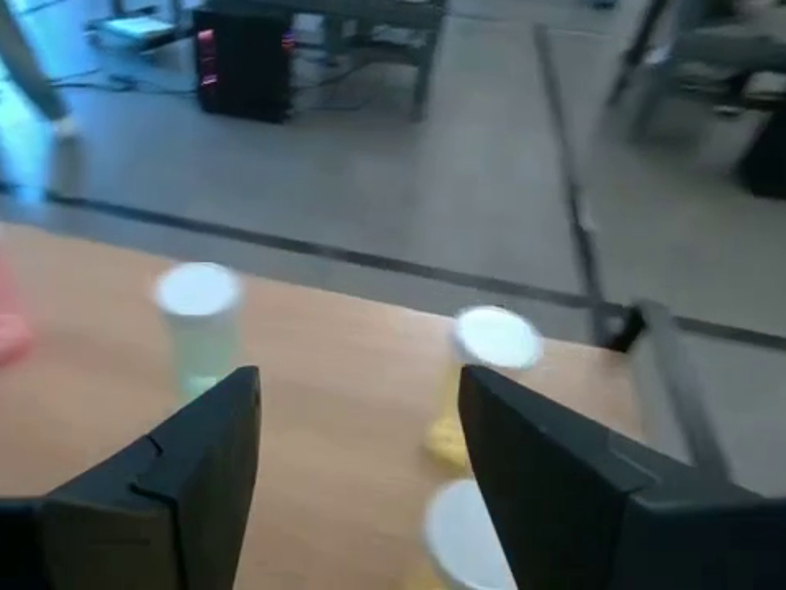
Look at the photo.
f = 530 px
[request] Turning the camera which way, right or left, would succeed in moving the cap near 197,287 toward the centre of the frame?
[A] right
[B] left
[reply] [B] left
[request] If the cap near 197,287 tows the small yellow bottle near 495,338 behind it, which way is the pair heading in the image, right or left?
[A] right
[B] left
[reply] [B] left
